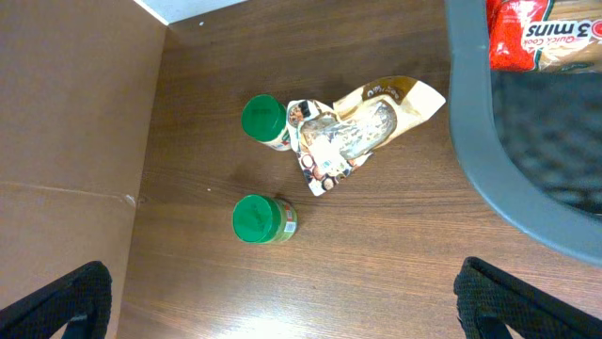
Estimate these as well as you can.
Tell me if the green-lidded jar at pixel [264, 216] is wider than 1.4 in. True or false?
true
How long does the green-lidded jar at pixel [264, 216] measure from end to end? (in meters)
Estimated 0.094 m.
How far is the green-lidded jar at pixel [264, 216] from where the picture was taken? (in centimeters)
That's 41.0 cm.
